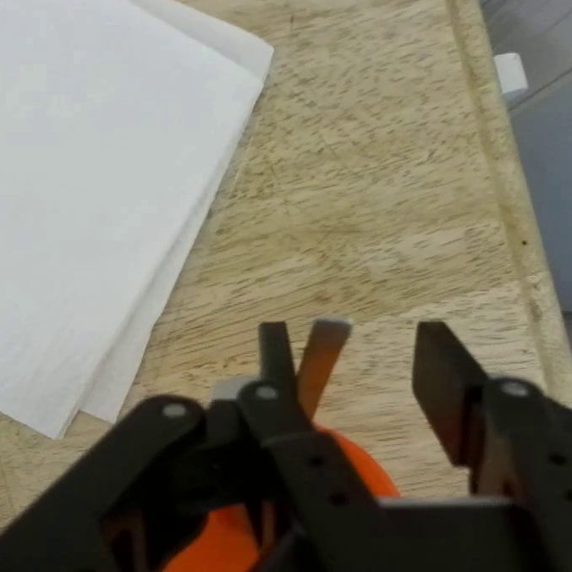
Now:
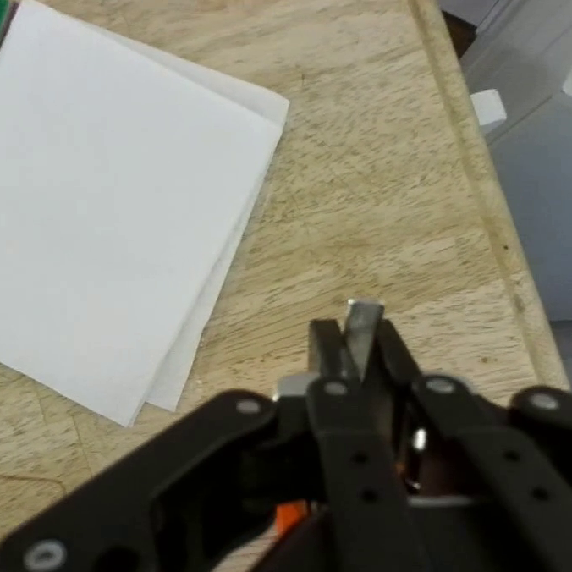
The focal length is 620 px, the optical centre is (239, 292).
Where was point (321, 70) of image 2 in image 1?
[314, 12]
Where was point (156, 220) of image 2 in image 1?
[100, 188]
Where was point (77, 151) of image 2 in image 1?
[4, 95]
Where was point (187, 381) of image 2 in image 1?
[131, 387]
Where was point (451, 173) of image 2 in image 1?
[465, 148]
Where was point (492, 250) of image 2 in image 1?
[509, 245]
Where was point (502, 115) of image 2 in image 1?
[522, 83]
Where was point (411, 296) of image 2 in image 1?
[408, 296]
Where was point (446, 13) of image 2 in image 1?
out of view
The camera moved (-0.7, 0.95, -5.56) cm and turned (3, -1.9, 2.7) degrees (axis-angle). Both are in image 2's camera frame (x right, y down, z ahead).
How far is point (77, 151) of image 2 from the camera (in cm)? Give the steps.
Match in image 1: (4, 95)
Lens distortion: small
Without the rotation = (4, 95) rotated by (-3, 1.9, -2.7) degrees = (22, 143)
Shift in x = 22 - 77 = -55 px
Pixels from centre = 22 - 239 = -217 px
Depth = (focal length · move right - pixels from centre · move ahead) / shift = (620 · (-0.7) - (-217) · (-5.56)) / (-55) = (-434 - 1206.52) / (-55) = -1640.52 / (-55) = 29.8 cm
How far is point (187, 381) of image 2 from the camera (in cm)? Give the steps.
Match in image 1: (131, 387)
Lens distortion: small
Without the rotation = (131, 387) rotated by (-3, 1.9, -2.7) degrees = (157, 424)
Shift in y = 424 - 381 = 43 px
Pixels from centre = 424 - 292 = 132 px
Depth = (focal length · move down - pixels from centre · move ahead) / shift = (620 · 0.95 - 132 · (-5.56)) / 43 = (589 - (-733.92)) / 43 = 1322.92 / 43 = 30.8 cm
